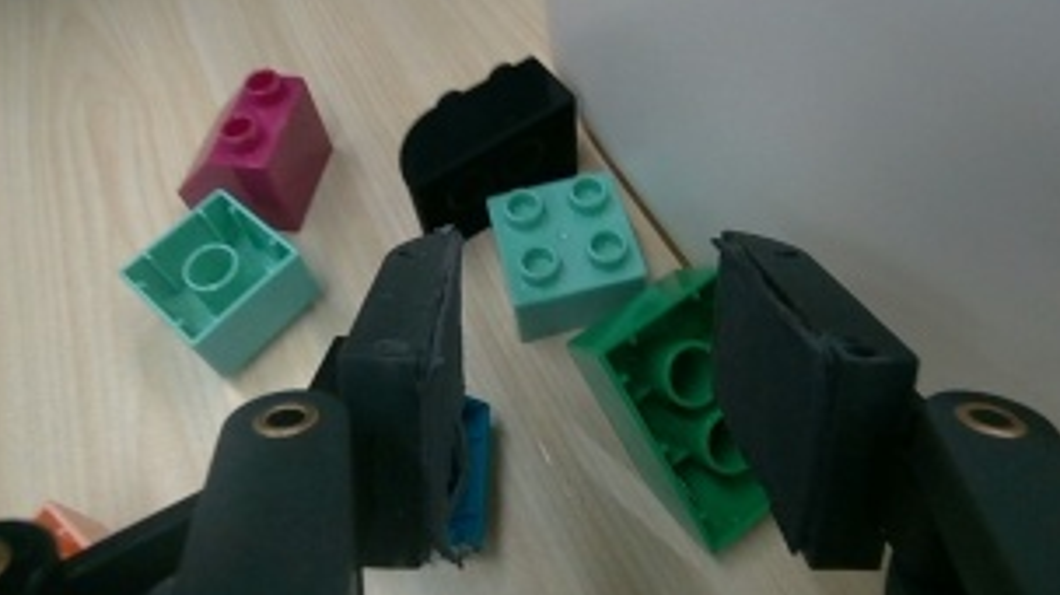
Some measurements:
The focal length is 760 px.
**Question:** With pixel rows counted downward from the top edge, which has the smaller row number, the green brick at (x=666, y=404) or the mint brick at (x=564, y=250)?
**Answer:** the mint brick

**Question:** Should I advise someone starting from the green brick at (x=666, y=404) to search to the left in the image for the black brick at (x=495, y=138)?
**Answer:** yes

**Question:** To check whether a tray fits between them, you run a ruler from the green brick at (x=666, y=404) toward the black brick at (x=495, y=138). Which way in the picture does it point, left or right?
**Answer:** left

